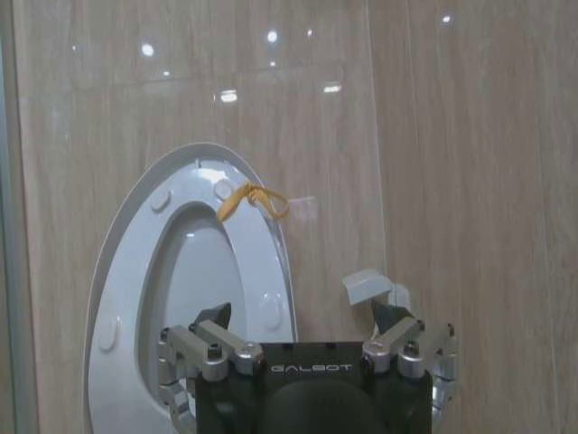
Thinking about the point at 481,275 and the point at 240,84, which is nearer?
the point at 481,275

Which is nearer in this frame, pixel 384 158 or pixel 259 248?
pixel 259 248

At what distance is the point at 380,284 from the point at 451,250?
0.246m

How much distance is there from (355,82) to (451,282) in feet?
1.796

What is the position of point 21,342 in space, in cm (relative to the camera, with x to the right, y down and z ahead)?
(-80.0, 26.4, 86.8)

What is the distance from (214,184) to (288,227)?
0.331 m

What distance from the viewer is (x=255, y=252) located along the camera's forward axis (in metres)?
0.564

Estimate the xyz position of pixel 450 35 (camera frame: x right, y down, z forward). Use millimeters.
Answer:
(279, -248, 520)

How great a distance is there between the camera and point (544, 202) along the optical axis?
353mm

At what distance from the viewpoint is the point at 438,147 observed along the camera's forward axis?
57.2 cm

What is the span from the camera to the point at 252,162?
0.898 metres

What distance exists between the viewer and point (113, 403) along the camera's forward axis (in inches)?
20.69

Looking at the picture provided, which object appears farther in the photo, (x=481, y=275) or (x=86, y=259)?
(x=86, y=259)

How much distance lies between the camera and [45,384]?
0.867 metres

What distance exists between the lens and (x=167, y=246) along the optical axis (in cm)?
60.9

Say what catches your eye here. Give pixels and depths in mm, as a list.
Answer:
- lid [126,272]: 574 mm

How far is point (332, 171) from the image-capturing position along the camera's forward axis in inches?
35.74

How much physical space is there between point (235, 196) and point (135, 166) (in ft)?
1.557
